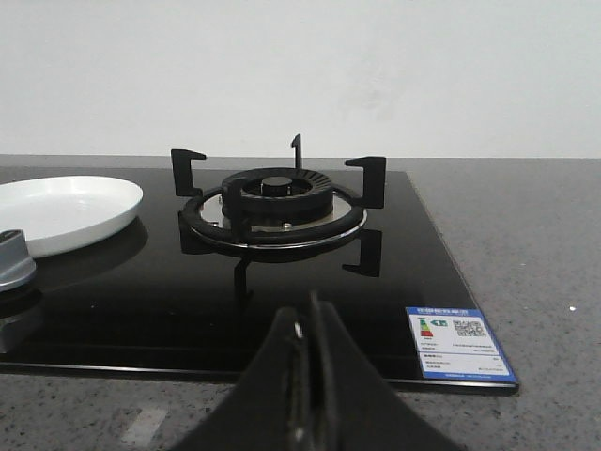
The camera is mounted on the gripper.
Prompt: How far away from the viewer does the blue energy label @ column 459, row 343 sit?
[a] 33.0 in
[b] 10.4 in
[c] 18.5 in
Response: [b]

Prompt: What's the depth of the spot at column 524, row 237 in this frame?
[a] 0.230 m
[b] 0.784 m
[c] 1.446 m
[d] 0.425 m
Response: [d]

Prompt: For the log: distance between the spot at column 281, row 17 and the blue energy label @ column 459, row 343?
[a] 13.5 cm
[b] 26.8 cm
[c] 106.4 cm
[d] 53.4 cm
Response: [d]

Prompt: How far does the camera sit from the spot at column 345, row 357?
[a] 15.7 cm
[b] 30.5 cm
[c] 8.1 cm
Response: [c]

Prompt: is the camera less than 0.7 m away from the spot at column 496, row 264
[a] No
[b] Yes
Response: [b]

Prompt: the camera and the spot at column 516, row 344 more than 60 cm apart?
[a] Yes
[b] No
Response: [b]

